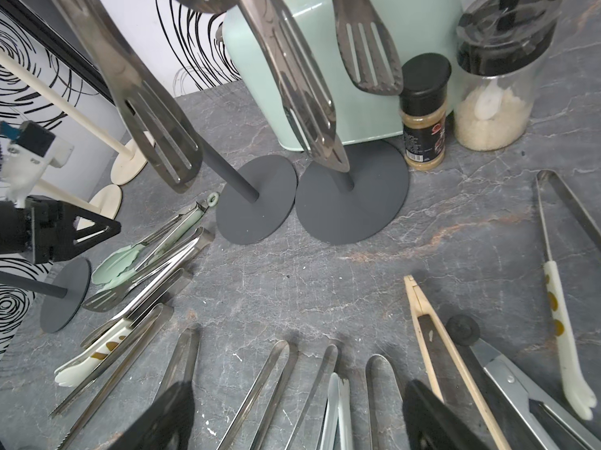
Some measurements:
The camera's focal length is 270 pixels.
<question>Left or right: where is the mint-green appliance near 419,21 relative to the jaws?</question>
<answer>right</answer>
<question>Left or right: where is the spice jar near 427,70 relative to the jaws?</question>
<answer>right</answer>
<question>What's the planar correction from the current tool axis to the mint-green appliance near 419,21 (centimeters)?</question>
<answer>9.5cm right / 13.7cm up</answer>
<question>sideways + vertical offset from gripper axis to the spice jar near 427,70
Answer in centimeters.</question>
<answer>10.2cm right / 10.4cm up</answer>
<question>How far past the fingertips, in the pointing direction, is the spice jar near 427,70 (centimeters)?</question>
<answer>approx. 18.7cm</answer>
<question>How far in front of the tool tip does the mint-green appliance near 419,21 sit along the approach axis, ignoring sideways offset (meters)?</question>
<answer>approx. 0.203m</answer>
